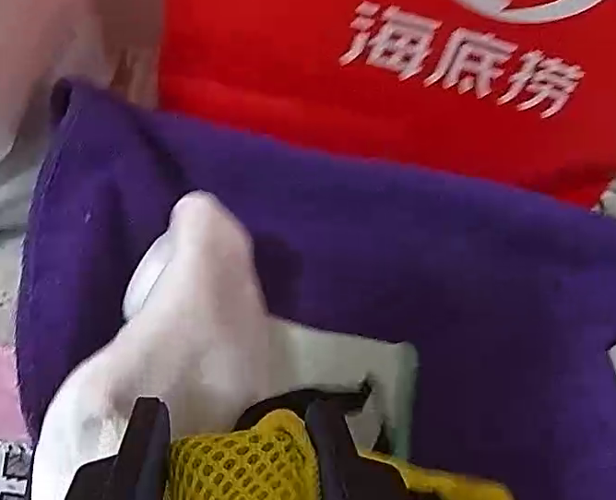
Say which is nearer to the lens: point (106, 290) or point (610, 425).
point (106, 290)
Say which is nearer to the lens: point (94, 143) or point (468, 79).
point (94, 143)
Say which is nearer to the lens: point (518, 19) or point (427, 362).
point (518, 19)
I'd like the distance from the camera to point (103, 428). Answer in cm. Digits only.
11.7
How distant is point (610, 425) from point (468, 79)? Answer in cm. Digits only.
16.8
